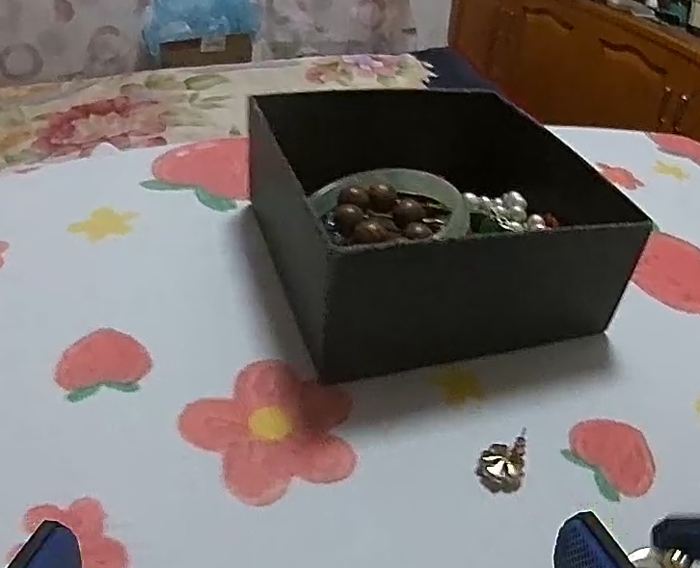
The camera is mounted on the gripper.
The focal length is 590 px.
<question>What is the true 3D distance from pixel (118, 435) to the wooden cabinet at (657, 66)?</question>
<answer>A string stretched from pixel (118, 435) to the wooden cabinet at (657, 66) would measure 1.623 meters.</answer>
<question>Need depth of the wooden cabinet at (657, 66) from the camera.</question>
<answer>The camera is separated from the wooden cabinet at (657, 66) by 1.365 meters.</answer>
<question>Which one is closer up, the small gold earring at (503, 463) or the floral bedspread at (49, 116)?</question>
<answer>Measured from the camera, the closer of the small gold earring at (503, 463) and the floral bedspread at (49, 116) is the small gold earring.</answer>
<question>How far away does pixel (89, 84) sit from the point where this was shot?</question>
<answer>Relative to the camera, pixel (89, 84) sits at a depth of 1.210 meters.</answer>
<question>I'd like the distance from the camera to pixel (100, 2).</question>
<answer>In this image, the depth of pixel (100, 2) is roughly 1.717 meters.</answer>
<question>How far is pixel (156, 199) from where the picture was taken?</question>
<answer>The depth of pixel (156, 199) is 0.288 meters.</answer>
